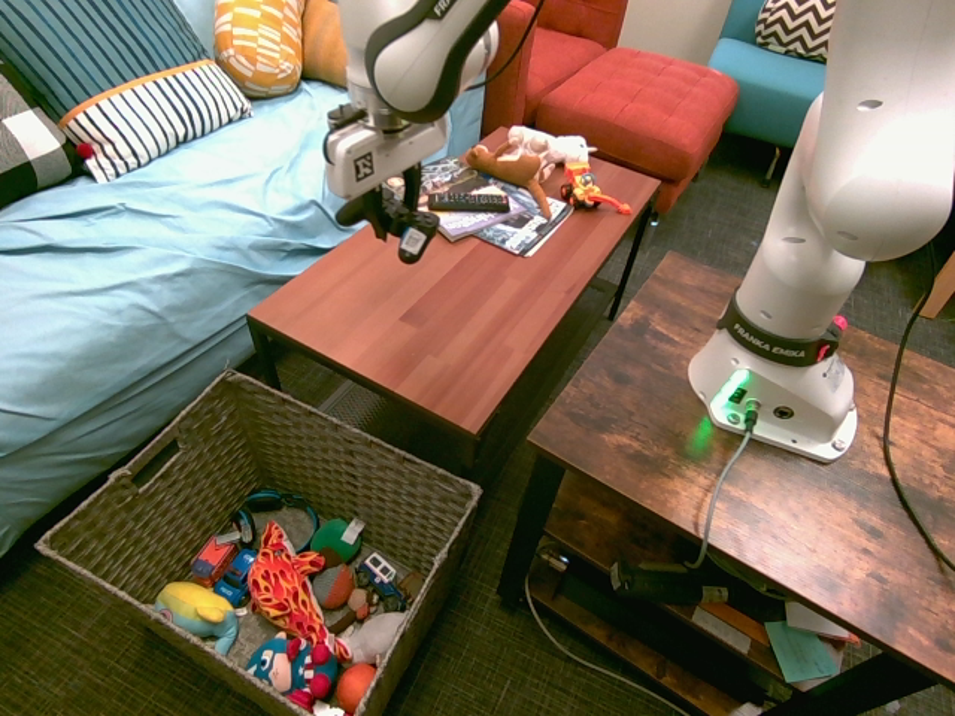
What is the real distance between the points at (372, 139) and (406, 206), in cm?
15.6
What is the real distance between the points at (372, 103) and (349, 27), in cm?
8.1
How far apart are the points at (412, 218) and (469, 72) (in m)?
0.301
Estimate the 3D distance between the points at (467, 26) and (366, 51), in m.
0.170
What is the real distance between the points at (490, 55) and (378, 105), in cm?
14.3
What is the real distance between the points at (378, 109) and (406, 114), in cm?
12.1
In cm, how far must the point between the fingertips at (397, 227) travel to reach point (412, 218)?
2.6
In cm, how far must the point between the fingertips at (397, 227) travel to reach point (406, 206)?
3.3
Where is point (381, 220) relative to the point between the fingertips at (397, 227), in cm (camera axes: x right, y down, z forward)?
-1.6, 0.2, -5.4
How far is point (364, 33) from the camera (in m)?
0.636
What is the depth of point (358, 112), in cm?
70.9
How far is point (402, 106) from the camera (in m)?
0.589
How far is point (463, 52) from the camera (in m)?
0.548
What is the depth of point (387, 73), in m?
0.569
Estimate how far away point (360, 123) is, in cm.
71.3
